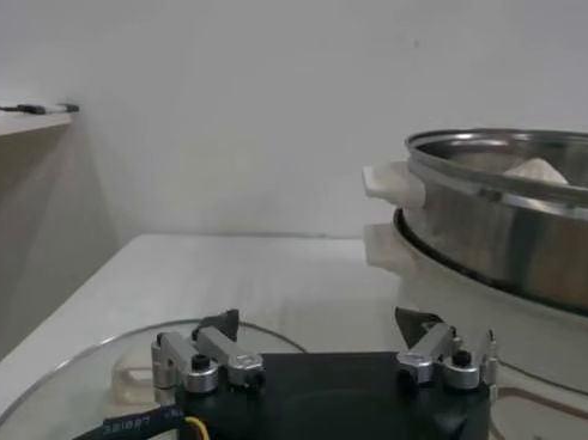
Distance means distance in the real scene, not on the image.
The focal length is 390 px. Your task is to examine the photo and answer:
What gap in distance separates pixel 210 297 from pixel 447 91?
18.45 inches

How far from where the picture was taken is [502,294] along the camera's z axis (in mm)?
246

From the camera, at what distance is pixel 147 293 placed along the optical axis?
0.52 metres

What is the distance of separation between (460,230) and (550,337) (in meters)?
0.09

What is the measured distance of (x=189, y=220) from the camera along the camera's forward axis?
0.70 m

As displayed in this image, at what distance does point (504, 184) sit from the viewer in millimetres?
234

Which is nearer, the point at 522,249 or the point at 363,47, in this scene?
the point at 522,249

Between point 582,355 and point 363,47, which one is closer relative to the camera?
point 582,355

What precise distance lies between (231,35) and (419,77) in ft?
0.96

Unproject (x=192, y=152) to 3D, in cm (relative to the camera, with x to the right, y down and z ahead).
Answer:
(-17.1, -11.3, 66.3)

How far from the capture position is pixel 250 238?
69.5cm

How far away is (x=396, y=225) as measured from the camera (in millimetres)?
349

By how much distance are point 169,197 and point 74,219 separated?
0.601 ft

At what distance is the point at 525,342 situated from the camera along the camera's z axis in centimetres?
25.1

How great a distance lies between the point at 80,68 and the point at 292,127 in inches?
13.71

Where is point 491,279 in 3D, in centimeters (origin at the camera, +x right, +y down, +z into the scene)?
(12.9, 3.9, 25.3)

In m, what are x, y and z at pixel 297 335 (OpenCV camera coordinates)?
(0.004, 0.130, 0.441)

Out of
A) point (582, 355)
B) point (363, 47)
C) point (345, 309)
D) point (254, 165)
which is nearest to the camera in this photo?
point (582, 355)

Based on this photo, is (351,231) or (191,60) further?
(351,231)

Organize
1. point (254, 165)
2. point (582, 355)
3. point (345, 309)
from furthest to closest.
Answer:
1. point (254, 165)
2. point (345, 309)
3. point (582, 355)

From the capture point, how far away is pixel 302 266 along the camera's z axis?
59.9 centimetres

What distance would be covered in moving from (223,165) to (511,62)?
0.48 metres

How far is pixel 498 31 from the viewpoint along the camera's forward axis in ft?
1.88
